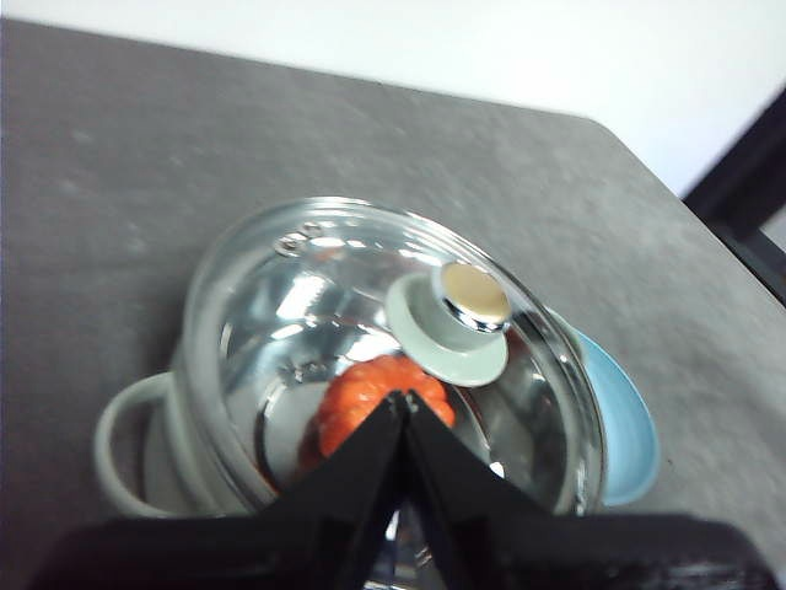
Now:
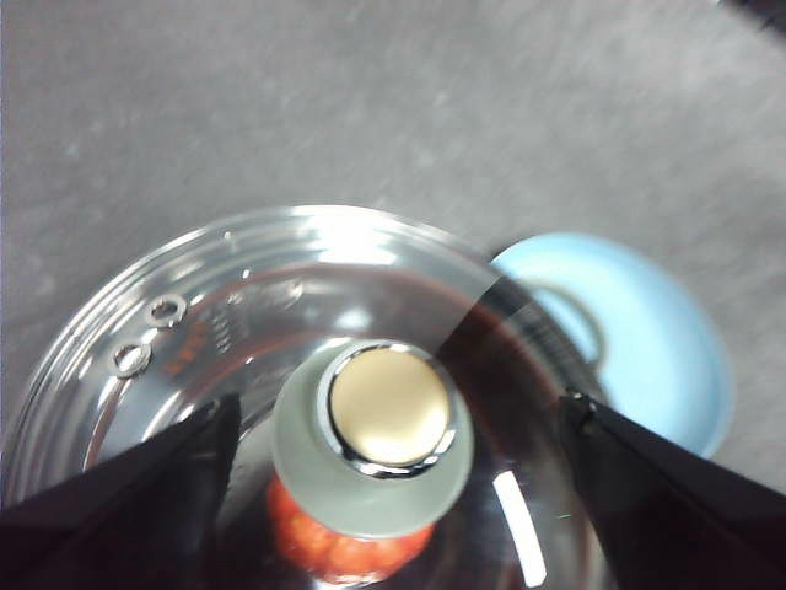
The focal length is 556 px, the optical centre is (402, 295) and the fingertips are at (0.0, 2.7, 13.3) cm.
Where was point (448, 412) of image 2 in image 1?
[507, 311]
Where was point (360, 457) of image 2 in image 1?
[460, 311]
